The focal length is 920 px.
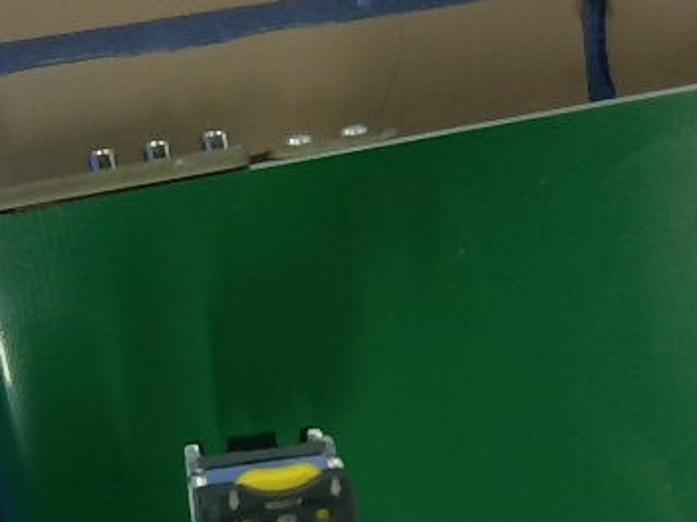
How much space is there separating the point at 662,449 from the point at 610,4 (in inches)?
6.01

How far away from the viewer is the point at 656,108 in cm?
25.9

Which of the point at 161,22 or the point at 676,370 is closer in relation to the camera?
the point at 676,370

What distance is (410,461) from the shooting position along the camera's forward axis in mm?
244

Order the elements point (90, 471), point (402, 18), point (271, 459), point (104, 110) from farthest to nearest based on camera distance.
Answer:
point (402, 18), point (104, 110), point (90, 471), point (271, 459)

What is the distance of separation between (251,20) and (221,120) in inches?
1.28

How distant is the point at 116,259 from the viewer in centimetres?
22.2

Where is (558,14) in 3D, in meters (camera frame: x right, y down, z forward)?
(0.069, -0.082, 0.325)

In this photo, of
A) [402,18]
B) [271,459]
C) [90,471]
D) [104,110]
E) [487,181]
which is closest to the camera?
[271,459]

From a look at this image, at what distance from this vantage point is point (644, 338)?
0.263 meters

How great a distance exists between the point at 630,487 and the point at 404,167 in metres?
0.111

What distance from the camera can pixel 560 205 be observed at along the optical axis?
25.2 cm

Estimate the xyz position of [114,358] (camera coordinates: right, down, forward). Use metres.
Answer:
(-0.058, 0.024, 0.223)

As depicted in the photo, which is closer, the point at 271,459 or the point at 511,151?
the point at 271,459

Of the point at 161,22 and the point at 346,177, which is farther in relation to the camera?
the point at 161,22

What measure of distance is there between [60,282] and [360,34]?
140 mm

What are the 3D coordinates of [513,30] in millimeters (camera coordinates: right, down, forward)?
(54, -76, 321)

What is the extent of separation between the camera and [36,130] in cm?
28.4

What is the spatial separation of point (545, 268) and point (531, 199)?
19 millimetres

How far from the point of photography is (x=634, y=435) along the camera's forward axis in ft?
0.863

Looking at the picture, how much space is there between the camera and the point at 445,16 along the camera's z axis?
31.5 centimetres

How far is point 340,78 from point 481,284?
0.097 m

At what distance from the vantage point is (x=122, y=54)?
11.40 inches
